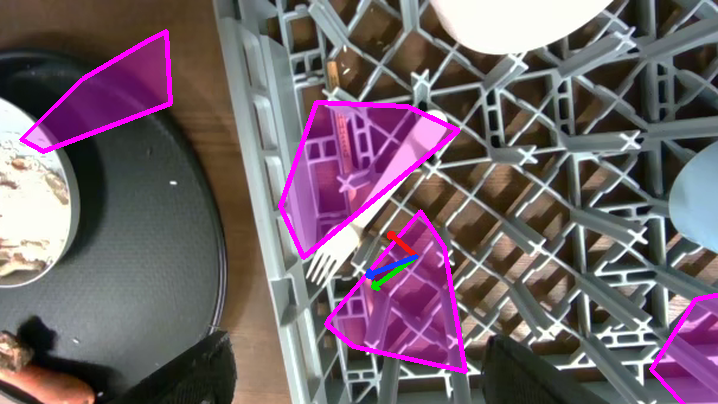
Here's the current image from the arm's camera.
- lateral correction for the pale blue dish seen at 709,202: right
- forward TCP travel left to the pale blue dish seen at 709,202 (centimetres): 13.5
